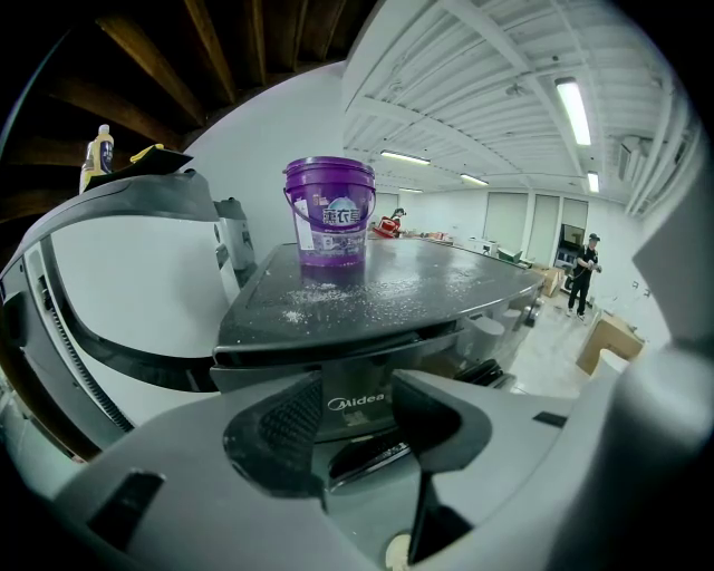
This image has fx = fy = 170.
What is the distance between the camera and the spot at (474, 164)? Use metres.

About 3.168 m.

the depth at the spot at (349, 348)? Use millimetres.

Its depth is about 121 mm.

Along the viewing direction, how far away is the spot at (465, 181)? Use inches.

The spot at (465, 181) sits about 169.6 in away.

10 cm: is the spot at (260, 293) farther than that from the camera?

Yes

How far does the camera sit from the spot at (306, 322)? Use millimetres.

Close to 139 mm.

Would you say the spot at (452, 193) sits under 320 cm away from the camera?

No

